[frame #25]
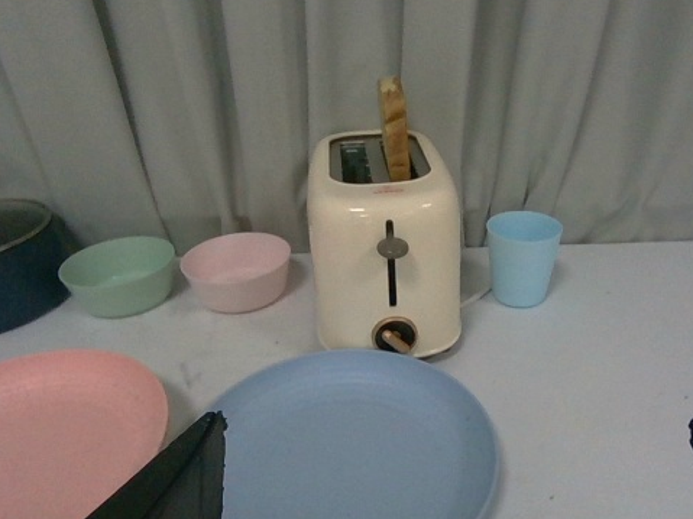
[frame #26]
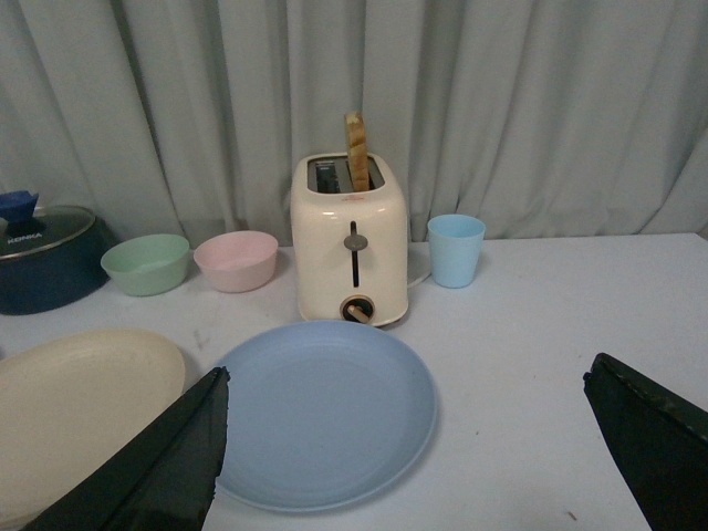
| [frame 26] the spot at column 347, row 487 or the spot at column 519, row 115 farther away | the spot at column 519, row 115 |
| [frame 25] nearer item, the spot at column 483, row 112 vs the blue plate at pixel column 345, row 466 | the blue plate at pixel column 345, row 466 |
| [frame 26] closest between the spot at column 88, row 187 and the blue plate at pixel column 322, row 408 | the blue plate at pixel column 322, row 408 |
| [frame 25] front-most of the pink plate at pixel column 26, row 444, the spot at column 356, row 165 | the pink plate at pixel column 26, row 444 |
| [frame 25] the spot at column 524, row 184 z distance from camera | 66.0 cm |
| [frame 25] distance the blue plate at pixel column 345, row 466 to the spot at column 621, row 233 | 48.9 cm |
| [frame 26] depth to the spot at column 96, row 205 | 65.4 cm |
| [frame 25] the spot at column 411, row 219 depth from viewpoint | 45.1 cm |
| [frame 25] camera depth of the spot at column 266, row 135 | 63.4 cm |
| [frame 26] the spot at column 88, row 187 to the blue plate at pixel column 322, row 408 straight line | 48.8 cm |
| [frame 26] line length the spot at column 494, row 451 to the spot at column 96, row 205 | 62.9 cm |
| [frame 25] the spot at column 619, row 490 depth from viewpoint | 38.0 cm |
